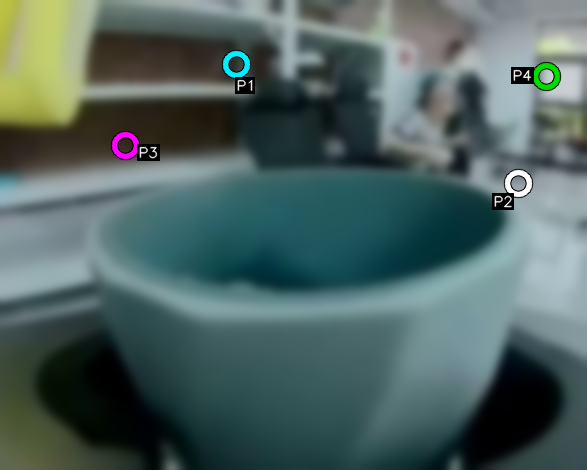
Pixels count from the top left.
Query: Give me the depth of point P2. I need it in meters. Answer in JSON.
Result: {"result_m": 3.11}
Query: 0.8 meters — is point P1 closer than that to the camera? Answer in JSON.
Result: {"result": false}
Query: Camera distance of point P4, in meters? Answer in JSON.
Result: {"result_m": 3.61}
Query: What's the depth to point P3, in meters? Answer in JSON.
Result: {"result_m": 1.77}
